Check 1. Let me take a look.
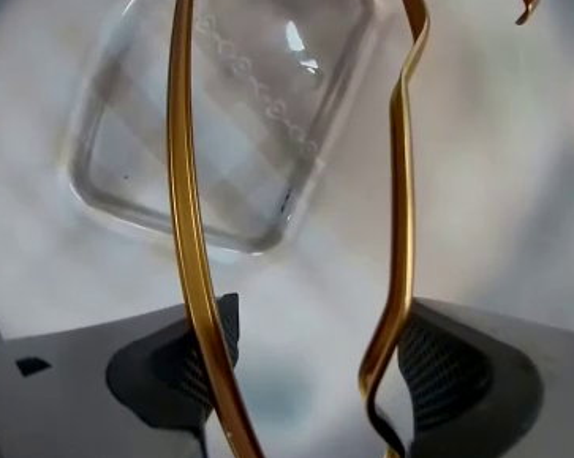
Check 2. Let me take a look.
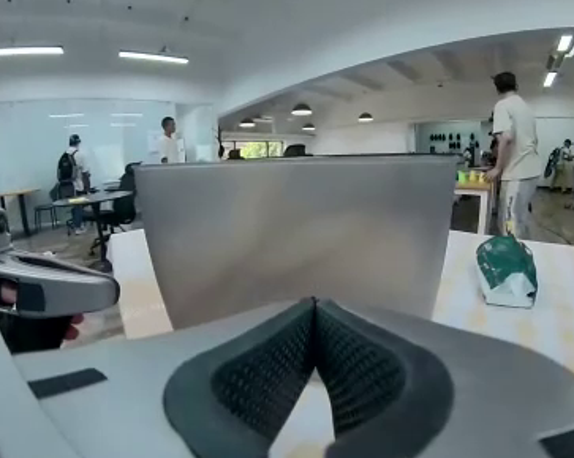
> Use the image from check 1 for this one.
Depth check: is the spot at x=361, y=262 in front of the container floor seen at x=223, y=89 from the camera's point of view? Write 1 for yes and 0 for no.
0
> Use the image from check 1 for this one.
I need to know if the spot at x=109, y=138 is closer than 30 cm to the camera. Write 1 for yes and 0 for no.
1
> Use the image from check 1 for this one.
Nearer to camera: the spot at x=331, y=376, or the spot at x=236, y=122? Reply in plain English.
Should be the spot at x=236, y=122.
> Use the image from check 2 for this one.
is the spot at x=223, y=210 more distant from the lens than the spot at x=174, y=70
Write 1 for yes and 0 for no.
0
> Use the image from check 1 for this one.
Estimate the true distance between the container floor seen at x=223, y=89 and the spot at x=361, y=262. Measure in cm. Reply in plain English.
Straight line: 24.5 cm.
